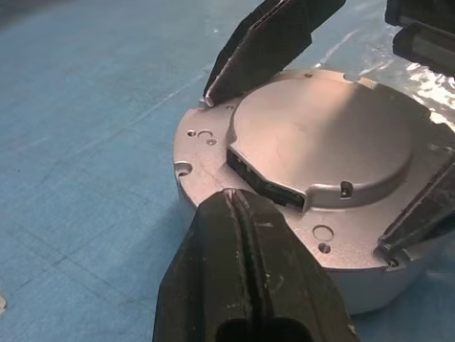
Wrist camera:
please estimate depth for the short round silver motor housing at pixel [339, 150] Approx. 10.9 cm.
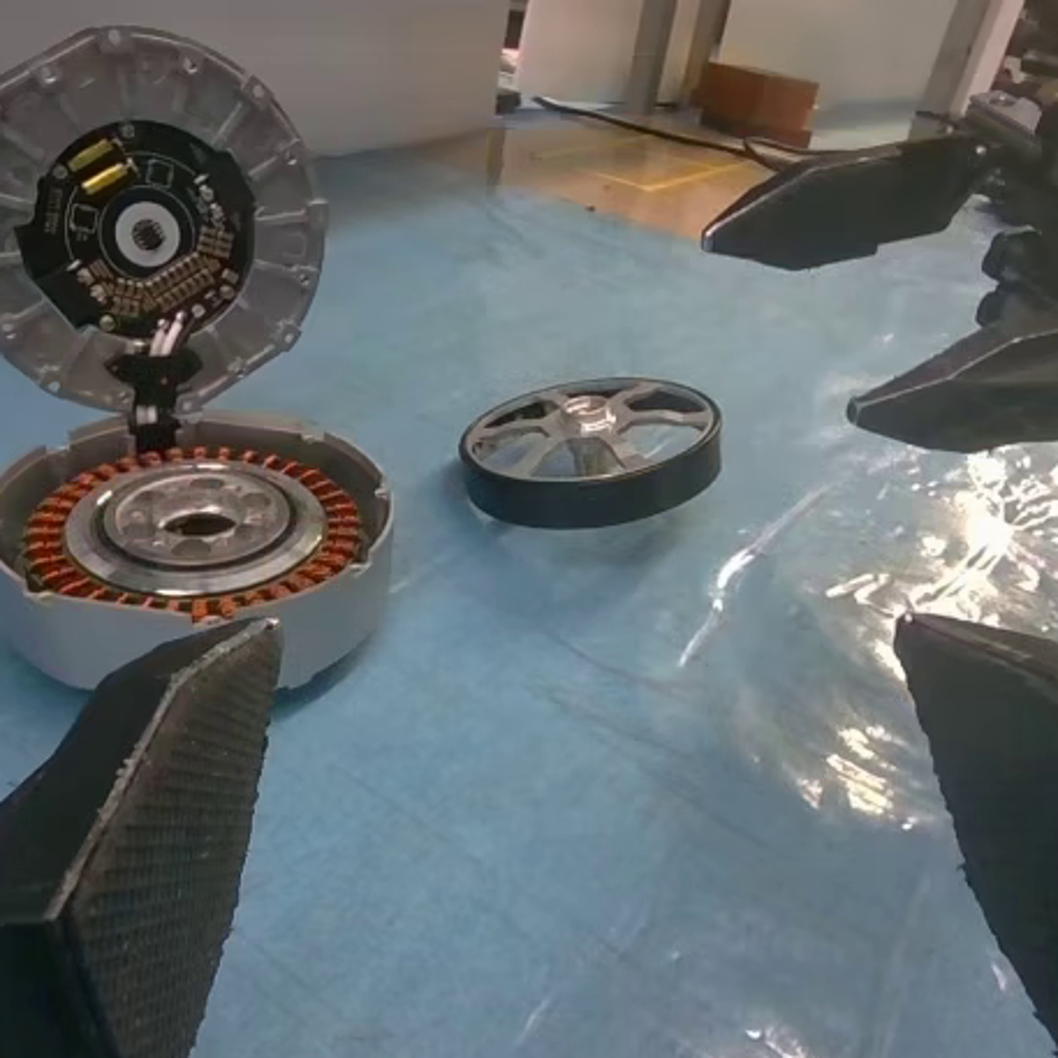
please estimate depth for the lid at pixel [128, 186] Approx. 21.7 cm.
